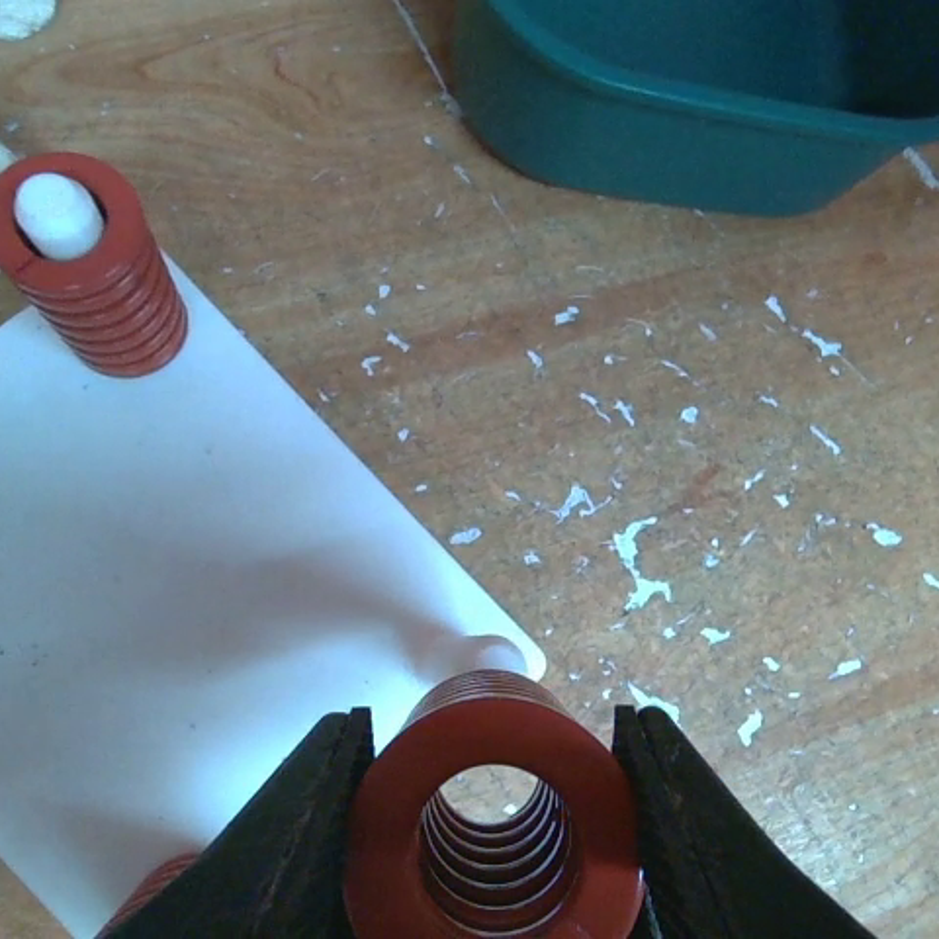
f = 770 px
Operator: Length of the large red spring at (114, 304) (longest side)? (in m) Round it.
Robot: The overall length of the large red spring at (114, 304) works out to 0.05 m.
Operator: will need to grip the large red spring at (114, 304), how wide is it
(in m) Round it.
Robot: The large red spring at (114, 304) has a width of 0.03 m.
Operator: Can you tell me which is farther away, the white base plate or the large red spring at (114, 304)?
Robot: Of the white base plate and the large red spring at (114, 304), the one with the larger depth is the white base plate.
